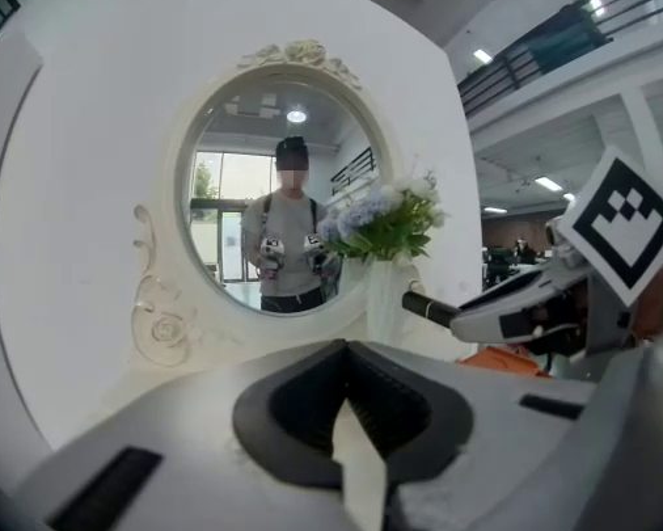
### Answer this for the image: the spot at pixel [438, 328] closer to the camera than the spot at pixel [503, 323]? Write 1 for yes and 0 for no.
0

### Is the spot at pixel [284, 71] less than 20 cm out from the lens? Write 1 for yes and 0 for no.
0

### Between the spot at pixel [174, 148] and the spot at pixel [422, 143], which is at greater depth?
the spot at pixel [422, 143]

